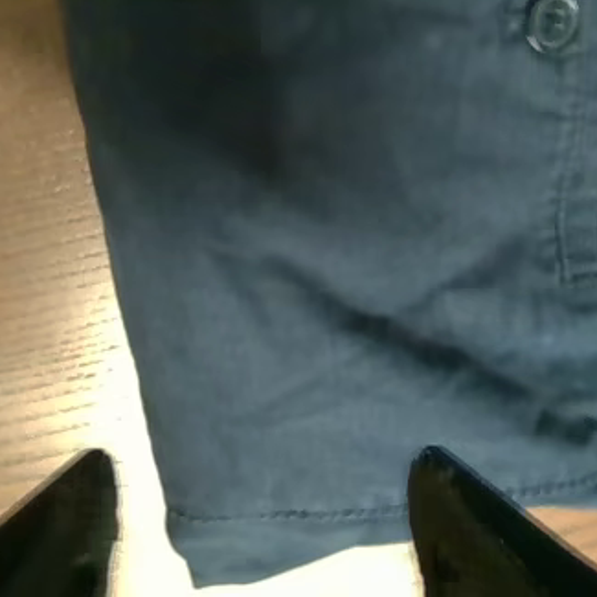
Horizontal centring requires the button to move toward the left.
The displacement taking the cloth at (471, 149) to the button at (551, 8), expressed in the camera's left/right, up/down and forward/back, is 2 centimeters to the right, 4 centimeters up and 1 centimeter back.
